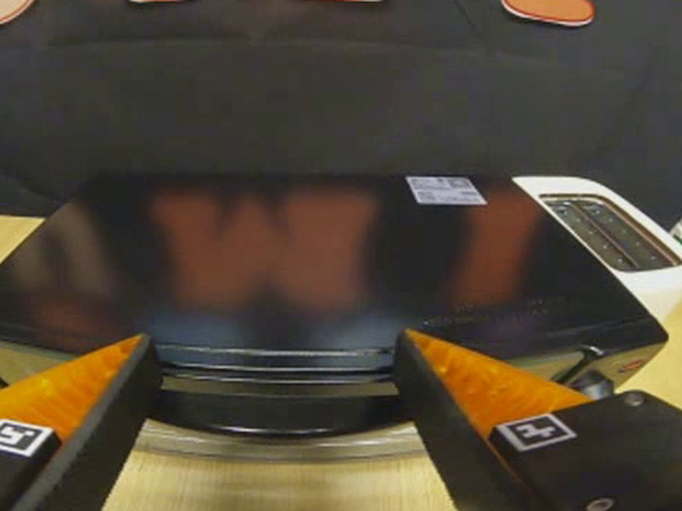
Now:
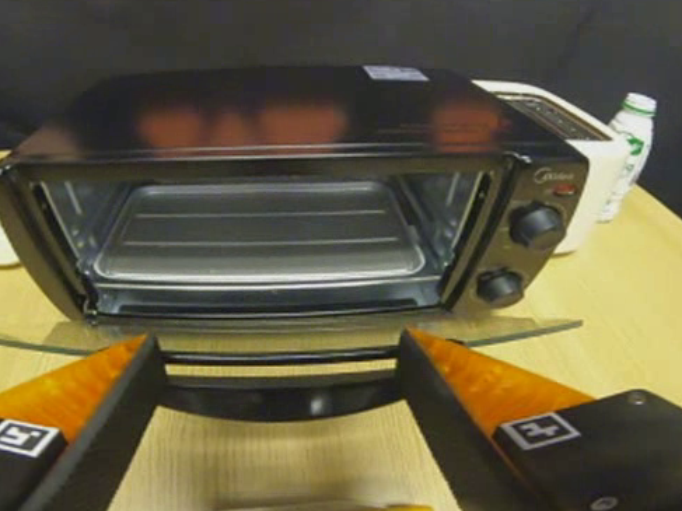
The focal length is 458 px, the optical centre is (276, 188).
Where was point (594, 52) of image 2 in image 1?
[649, 123]
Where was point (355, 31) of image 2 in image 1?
[395, 103]
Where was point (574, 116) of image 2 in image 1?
[637, 224]
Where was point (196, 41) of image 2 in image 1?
[217, 105]
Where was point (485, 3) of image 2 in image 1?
[538, 68]
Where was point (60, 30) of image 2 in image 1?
[70, 84]
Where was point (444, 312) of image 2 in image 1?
hidden
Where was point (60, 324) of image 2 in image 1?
hidden
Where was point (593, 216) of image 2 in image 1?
hidden
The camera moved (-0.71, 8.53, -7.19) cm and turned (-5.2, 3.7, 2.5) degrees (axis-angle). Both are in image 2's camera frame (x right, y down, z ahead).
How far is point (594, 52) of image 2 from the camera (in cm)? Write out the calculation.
Same point in image 1: (649, 123)
Lens distortion: too large to triangulate
Depth by eye: about 71.7 cm
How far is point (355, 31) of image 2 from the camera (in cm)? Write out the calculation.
Same point in image 1: (395, 103)
Lens distortion: too large to triangulate
Depth by eye: about 73.3 cm
